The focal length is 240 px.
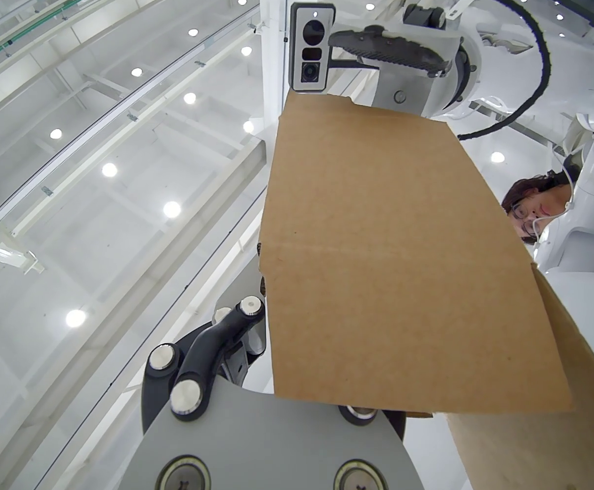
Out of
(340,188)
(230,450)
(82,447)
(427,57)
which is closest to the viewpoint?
(230,450)

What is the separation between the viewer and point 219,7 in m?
4.077

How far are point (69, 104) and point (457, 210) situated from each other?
5.315 m

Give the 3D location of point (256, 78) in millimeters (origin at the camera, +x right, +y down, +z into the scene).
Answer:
(-789, -3153, 4214)

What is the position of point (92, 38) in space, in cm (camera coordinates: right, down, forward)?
(-338.2, -342.6, 323.8)

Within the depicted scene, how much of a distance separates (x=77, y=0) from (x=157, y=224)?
393.6 cm

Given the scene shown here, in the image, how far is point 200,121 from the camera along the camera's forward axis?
154.05 inches

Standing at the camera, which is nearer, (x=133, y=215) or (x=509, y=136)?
(x=133, y=215)

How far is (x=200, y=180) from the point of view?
12.125 ft

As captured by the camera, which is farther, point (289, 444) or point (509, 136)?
point (509, 136)

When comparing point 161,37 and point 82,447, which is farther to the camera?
point 161,37

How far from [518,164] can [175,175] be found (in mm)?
5720

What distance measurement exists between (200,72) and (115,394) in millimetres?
4942

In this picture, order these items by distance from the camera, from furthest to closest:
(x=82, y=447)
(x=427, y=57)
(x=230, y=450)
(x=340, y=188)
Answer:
(x=82, y=447), (x=427, y=57), (x=340, y=188), (x=230, y=450)

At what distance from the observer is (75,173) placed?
8.703ft

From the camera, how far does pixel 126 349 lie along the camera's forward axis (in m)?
3.249

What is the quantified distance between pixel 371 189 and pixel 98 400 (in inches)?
179.64

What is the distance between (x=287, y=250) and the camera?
0.064 m

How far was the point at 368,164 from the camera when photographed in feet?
0.283

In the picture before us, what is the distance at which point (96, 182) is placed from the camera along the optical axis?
128.16 inches

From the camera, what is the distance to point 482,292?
2.37 inches

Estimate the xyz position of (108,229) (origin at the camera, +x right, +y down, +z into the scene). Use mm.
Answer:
(-2757, -220, 3220)

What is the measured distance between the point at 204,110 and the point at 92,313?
3643 millimetres
